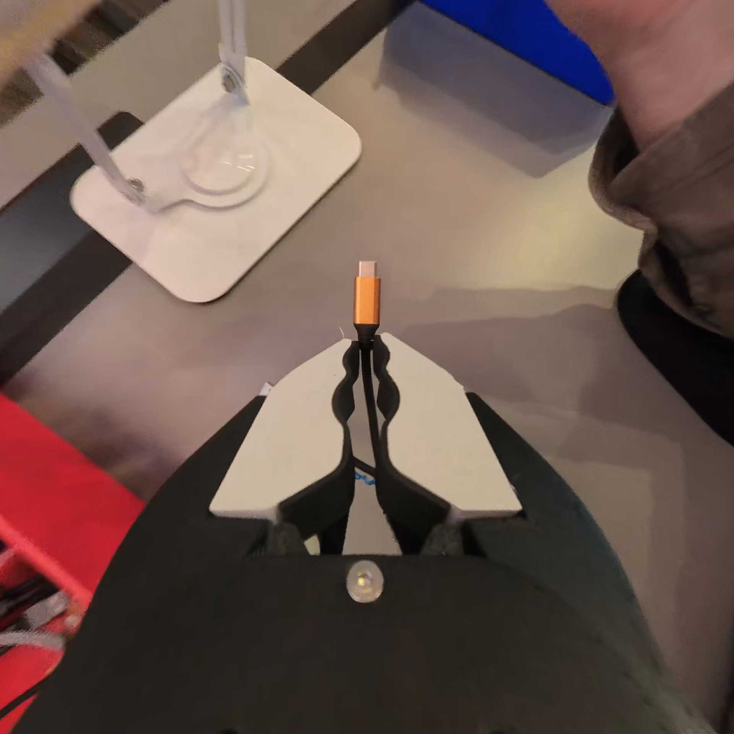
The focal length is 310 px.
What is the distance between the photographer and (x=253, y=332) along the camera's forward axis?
10.11 inches

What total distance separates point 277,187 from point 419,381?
26.4 centimetres

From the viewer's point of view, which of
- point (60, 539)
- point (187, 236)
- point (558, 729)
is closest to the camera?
point (558, 729)

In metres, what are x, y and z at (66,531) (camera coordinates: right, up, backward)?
(-0.147, -0.080, -0.150)

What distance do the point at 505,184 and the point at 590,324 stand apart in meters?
0.154

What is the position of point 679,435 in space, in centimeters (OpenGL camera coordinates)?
(26.1, -5.7, -25.7)

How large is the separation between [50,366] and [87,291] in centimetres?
6.5

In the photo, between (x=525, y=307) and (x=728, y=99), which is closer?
(x=728, y=99)

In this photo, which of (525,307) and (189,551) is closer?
(189,551)

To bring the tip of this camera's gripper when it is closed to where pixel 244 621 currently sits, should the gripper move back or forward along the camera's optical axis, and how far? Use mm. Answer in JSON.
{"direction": "back", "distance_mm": 98}

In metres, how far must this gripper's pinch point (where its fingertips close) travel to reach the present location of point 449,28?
0.407

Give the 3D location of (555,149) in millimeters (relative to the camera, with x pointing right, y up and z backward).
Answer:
(188, 217, -307)

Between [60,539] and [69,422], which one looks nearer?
[60,539]

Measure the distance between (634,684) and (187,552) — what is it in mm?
70

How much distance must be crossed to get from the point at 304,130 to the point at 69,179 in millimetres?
214

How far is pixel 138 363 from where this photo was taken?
247mm

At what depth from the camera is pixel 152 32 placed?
309 mm

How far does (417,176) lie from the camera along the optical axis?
29.3 cm

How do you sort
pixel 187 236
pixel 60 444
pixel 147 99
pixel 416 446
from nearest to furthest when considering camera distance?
pixel 416 446 < pixel 60 444 < pixel 187 236 < pixel 147 99

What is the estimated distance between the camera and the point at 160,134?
0.282 meters

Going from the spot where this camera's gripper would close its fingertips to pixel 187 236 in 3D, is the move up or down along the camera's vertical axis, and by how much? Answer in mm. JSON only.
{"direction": "up", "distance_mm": 101}

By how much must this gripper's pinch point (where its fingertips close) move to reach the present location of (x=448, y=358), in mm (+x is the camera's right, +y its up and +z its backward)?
(69, -3, -119)

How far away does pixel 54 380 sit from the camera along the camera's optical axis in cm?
24.1

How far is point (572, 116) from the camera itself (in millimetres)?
315

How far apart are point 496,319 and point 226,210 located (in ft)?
0.841

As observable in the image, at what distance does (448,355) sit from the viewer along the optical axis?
262 millimetres

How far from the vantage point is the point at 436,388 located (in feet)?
0.315
